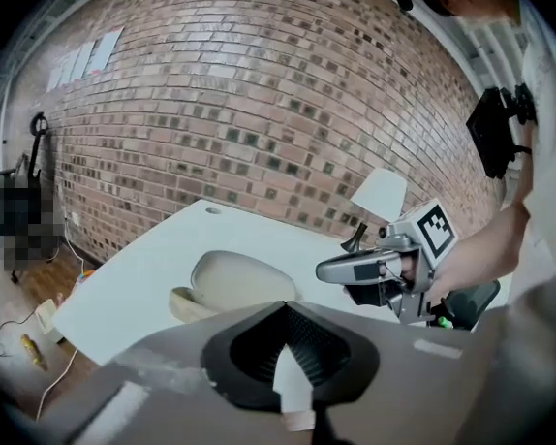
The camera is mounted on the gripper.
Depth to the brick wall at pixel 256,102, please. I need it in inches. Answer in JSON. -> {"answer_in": 18.4}
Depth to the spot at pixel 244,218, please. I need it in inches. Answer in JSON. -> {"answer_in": 21.9}
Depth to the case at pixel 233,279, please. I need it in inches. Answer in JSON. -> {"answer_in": 8.7}
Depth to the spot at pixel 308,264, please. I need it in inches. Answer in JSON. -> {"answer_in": 15.9}
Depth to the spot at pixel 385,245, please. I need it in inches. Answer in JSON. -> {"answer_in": 7.2}
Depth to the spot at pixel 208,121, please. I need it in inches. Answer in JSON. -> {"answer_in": 18.9}
